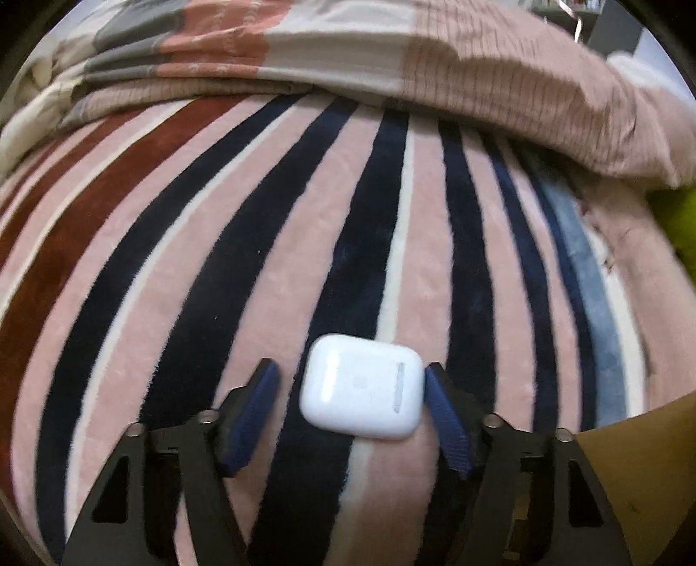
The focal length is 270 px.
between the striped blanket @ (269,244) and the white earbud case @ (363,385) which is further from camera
striped blanket
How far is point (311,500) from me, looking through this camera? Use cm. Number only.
8.2
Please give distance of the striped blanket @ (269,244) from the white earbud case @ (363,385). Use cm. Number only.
8.6
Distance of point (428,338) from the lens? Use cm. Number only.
12.6
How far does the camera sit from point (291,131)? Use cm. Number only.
20.0
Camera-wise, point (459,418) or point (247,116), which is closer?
point (459,418)
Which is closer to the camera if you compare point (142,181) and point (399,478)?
point (399,478)
